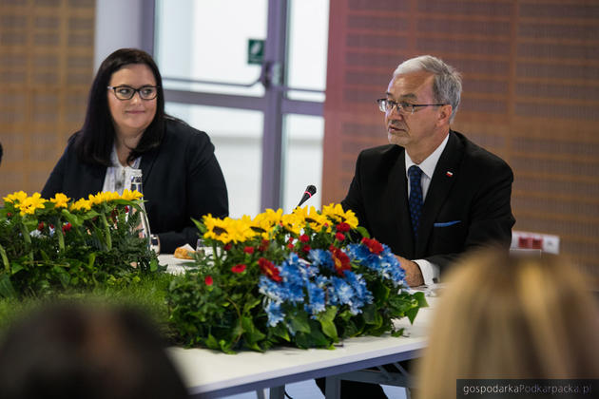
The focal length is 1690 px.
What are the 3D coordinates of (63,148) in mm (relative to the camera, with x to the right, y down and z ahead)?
(-1877, -404, 13406)

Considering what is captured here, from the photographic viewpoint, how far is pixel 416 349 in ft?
13.6

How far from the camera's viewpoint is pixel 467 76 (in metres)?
10.2

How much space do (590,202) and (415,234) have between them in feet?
12.1

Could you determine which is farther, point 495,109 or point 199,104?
point 199,104

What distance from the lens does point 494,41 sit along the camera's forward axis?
10.1 meters

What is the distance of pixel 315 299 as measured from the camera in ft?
12.5

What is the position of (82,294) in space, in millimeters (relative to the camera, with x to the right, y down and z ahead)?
(-515, 227, 4004)

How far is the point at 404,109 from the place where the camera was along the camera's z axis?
6.41 meters

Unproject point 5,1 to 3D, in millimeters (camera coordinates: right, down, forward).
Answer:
(-2299, -1549, 13187)

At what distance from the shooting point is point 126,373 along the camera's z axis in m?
1.15

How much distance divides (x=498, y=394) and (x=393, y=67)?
30.6 ft

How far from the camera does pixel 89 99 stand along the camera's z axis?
7.23 meters

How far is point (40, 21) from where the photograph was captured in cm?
1328

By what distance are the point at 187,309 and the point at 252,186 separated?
31.7ft

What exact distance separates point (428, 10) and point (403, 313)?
642 centimetres

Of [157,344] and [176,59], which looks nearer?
[157,344]

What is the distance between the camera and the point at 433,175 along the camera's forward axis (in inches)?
241

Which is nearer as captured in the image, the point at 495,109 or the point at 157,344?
the point at 157,344

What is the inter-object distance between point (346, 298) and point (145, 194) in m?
3.14

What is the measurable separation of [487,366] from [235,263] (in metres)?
2.15

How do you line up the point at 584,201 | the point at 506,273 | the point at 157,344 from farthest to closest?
the point at 584,201 → the point at 506,273 → the point at 157,344

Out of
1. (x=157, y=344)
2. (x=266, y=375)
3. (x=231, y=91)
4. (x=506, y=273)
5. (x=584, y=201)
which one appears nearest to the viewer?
(x=157, y=344)
